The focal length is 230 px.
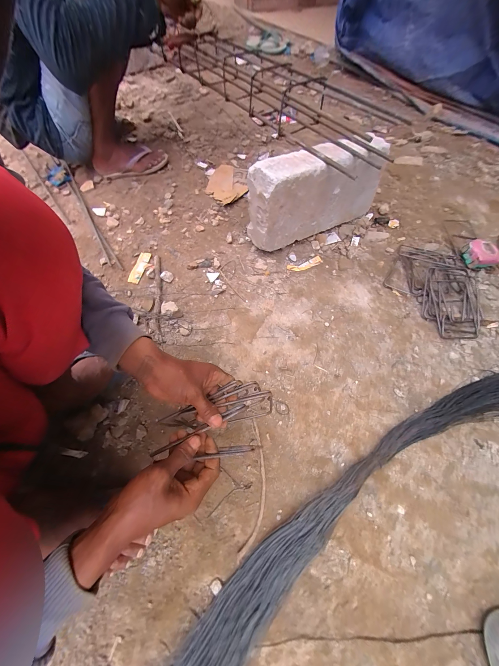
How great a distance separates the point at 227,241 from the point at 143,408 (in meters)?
0.54

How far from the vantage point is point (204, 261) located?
69.5 cm

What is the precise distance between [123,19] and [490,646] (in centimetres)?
134.8

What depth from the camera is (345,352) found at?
53.9cm

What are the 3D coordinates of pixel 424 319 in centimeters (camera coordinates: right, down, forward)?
(44.2, -3.3, 57.9)

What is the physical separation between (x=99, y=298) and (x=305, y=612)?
544mm

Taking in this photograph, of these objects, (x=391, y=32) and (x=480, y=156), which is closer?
(x=480, y=156)

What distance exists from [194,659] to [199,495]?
24.3 cm

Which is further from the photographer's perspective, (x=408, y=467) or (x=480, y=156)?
(x=480, y=156)

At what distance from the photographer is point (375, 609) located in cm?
33.2

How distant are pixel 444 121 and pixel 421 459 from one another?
153.1cm

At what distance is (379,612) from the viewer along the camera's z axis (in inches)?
13.04

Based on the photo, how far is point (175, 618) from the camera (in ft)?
1.09

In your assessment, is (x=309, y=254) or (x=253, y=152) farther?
(x=253, y=152)

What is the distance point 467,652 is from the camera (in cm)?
32.0

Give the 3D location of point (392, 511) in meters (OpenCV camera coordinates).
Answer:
(0.240, 0.299, 0.384)

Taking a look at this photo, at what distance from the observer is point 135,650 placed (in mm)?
322

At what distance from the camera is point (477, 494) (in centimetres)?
39.5

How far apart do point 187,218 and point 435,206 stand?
866mm

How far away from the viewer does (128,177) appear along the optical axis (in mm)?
918

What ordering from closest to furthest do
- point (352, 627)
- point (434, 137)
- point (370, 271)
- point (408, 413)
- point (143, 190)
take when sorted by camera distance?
point (352, 627) → point (408, 413) → point (370, 271) → point (143, 190) → point (434, 137)

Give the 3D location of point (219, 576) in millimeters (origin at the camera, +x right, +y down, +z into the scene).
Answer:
(-47, 375, 354)

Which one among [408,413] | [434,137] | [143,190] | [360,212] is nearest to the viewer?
[408,413]
